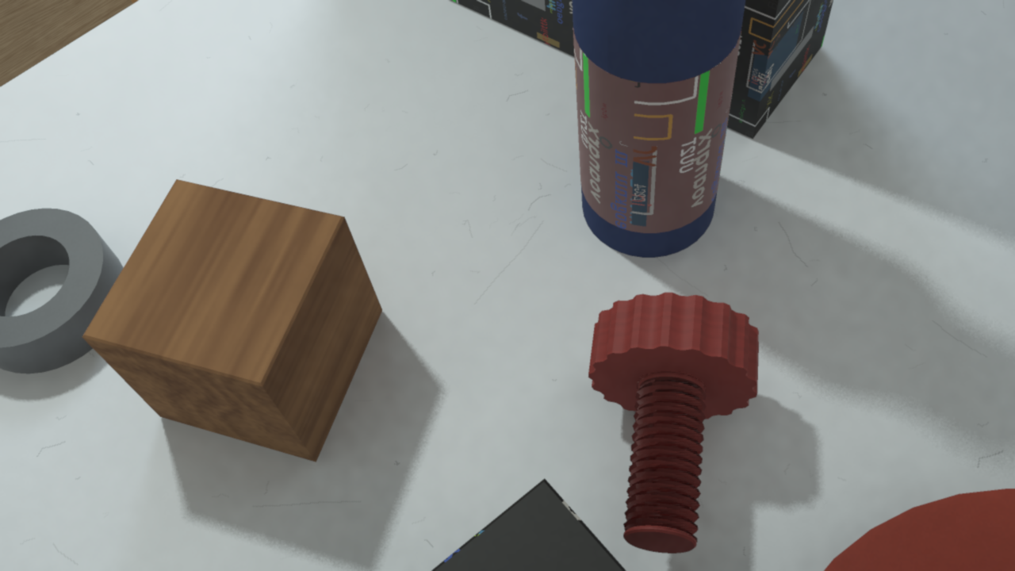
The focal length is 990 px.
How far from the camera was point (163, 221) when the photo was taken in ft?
0.952

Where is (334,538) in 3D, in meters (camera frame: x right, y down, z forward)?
(-0.052, 0.075, 0.294)

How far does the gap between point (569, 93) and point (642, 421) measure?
0.151m

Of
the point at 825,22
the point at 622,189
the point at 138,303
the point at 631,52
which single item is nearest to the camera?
the point at 631,52

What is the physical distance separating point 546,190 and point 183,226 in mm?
127

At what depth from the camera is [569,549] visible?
0.213m

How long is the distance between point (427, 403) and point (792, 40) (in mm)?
173

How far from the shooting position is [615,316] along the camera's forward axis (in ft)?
0.910

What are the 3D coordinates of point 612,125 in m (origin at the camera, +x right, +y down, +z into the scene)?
(0.030, -0.046, 0.282)

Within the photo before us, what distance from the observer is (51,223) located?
1.120ft

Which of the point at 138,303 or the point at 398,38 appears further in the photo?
the point at 398,38

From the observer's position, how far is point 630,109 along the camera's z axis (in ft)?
0.893

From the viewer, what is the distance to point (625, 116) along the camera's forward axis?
0.275 m

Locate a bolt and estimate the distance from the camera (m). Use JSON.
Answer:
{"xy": [671, 390], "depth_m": 0.272}

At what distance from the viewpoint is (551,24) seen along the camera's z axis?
0.376 m

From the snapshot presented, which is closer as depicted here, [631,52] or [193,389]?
[631,52]

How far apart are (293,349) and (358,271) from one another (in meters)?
0.041

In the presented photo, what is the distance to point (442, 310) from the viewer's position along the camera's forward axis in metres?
0.331
